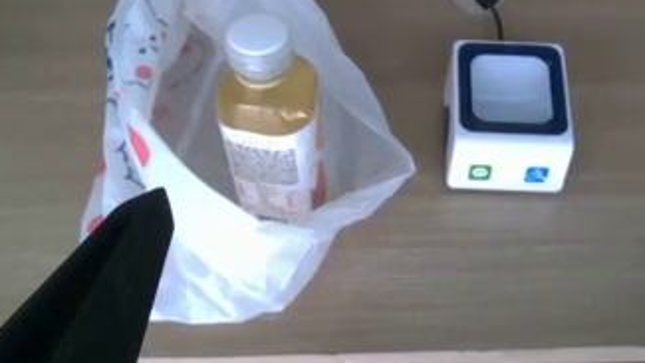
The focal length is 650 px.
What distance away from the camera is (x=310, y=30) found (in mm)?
566

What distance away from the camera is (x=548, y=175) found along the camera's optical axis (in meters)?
0.51

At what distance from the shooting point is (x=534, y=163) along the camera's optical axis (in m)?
0.51

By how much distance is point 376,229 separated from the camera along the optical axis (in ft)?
1.69

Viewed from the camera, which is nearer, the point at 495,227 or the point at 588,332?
the point at 588,332

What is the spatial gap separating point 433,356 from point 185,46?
1.153ft

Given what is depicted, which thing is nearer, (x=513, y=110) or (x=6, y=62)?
(x=513, y=110)

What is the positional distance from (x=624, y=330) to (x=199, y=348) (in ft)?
0.97

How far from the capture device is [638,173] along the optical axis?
539 millimetres

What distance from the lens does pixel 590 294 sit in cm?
47.2

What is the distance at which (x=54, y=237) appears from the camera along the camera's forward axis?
0.52 meters

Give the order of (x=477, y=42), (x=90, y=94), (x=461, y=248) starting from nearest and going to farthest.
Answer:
1. (x=461, y=248)
2. (x=477, y=42)
3. (x=90, y=94)

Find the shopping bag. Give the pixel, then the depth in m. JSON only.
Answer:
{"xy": [155, 163], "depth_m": 0.403}

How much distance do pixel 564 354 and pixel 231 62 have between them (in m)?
0.29

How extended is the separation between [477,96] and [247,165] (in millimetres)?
192

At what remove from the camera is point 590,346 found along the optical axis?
0.45 metres

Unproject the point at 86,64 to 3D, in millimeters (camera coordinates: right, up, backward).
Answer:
(-217, 105, -639)

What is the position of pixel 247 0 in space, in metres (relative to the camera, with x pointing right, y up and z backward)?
(-0.065, 0.152, -0.592)
